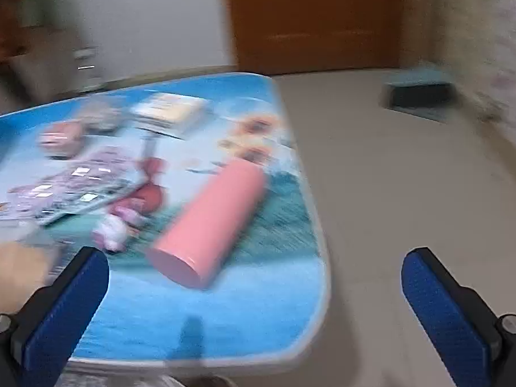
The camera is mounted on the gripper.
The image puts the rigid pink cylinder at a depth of 7.1 in.
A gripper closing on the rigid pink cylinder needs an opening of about 1.4 in.
